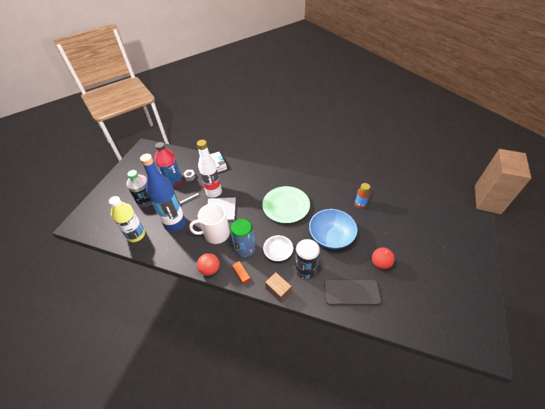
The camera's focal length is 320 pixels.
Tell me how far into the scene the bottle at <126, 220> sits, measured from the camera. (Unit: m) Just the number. 0.985
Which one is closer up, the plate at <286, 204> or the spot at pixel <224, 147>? plate at <286, 204>
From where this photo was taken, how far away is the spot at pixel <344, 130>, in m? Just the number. 2.765
